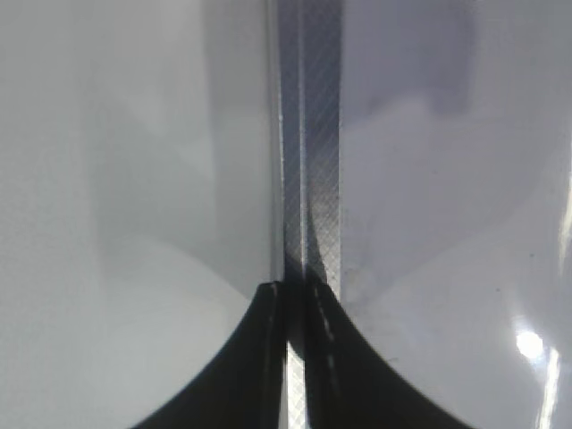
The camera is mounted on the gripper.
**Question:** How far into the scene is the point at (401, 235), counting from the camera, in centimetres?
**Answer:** 11.4 centimetres from the camera.

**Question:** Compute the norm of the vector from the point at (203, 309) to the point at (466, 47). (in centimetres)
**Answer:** I'd say 9.2 centimetres.

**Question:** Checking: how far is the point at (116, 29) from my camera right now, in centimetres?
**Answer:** 9.8 centimetres.

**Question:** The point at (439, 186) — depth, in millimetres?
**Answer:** It's roughly 112 millimetres from the lens.

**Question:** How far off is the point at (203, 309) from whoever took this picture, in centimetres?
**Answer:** Its depth is about 11.8 centimetres.

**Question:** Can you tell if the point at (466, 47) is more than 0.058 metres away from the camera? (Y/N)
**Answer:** Y

